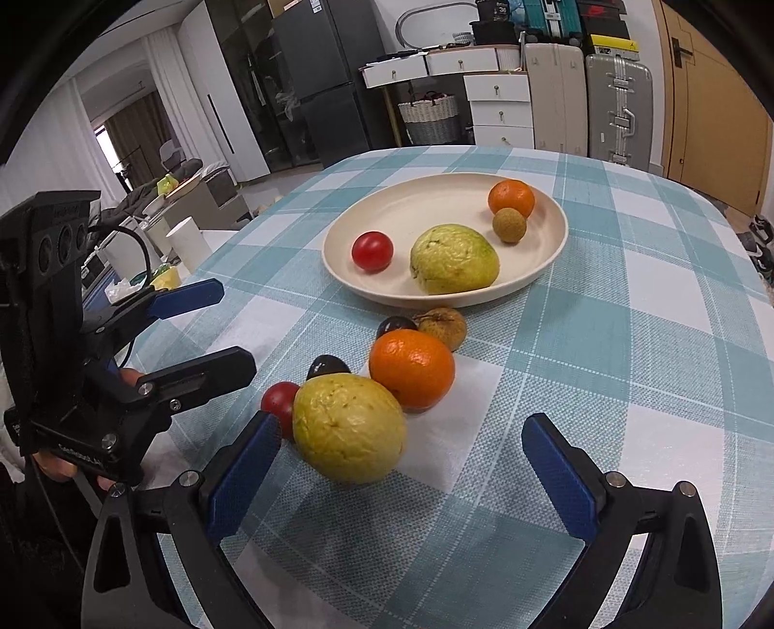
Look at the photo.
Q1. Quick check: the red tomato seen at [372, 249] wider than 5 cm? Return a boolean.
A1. False

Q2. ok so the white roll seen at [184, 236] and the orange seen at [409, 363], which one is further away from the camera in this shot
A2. The white roll.

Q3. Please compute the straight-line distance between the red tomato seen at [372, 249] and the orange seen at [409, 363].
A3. 12.0 cm.

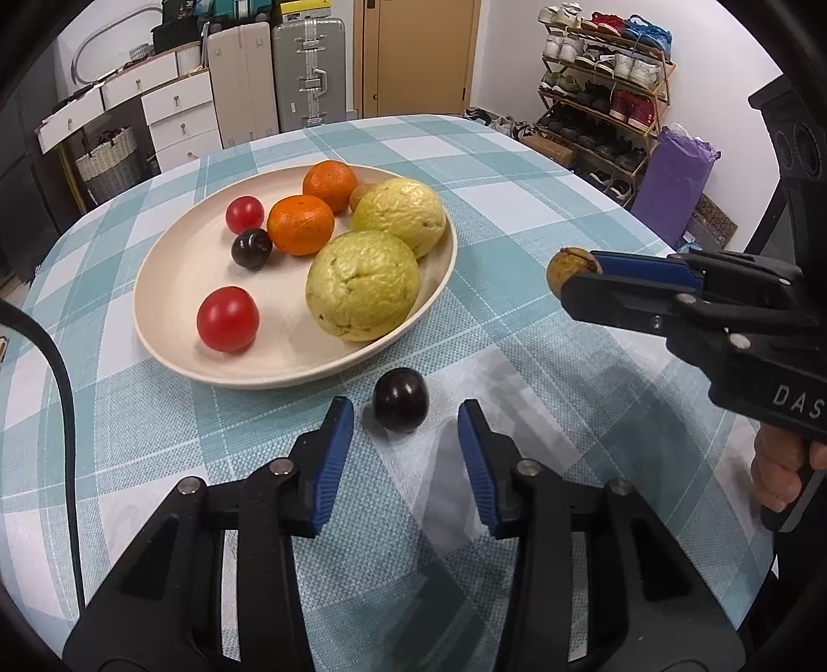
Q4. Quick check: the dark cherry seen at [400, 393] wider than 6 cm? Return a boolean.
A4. False

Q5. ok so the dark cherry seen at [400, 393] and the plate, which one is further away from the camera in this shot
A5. The plate.

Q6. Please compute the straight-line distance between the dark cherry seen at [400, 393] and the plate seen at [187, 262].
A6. 20.2 cm.

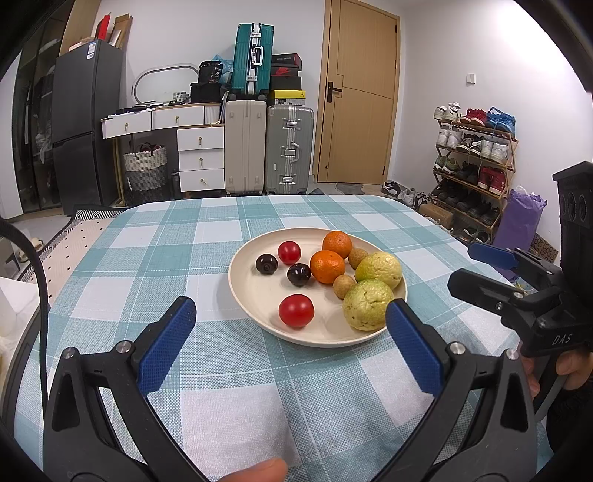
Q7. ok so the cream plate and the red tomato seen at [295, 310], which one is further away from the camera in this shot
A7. The cream plate.

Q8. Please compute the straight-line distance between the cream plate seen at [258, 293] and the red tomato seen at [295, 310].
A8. 7.1 cm.

